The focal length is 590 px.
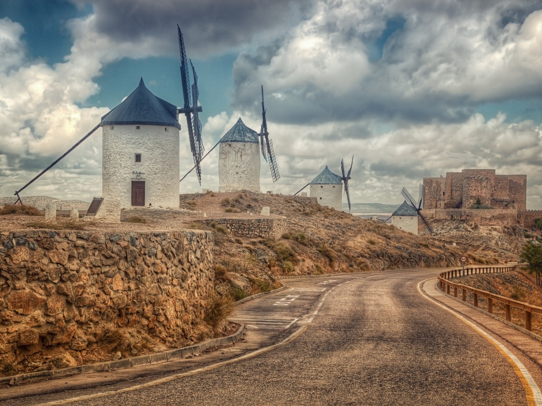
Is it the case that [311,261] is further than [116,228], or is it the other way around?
[311,261]

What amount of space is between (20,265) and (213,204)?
4613 cm

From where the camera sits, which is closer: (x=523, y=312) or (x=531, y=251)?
(x=523, y=312)

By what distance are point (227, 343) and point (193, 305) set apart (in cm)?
122

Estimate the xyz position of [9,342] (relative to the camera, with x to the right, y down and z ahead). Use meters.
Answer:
(-3.70, 1.98, 8.39)

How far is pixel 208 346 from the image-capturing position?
39.6 feet

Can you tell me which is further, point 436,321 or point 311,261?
point 311,261

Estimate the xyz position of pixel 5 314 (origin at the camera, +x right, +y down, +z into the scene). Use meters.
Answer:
(-3.71, 1.56, 8.27)

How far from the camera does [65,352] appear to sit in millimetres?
9167

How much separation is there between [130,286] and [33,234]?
210 cm

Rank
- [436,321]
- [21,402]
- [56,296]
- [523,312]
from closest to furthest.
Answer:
[21,402], [56,296], [436,321], [523,312]

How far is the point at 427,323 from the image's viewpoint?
630 inches

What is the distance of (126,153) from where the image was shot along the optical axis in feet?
128

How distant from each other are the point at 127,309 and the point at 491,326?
10.5 metres

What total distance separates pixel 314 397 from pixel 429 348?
4.75 m

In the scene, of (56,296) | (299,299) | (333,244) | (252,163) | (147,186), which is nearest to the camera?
(56,296)

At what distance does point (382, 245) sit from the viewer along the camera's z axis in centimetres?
5419

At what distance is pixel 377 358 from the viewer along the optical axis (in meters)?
11.1

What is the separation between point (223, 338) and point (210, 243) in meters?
2.38

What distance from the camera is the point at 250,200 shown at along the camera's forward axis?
59.8m

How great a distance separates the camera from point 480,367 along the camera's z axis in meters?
10.2

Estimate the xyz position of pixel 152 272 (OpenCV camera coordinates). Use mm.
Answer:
(-2172, 1270, 10778)

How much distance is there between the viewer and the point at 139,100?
39.9 metres
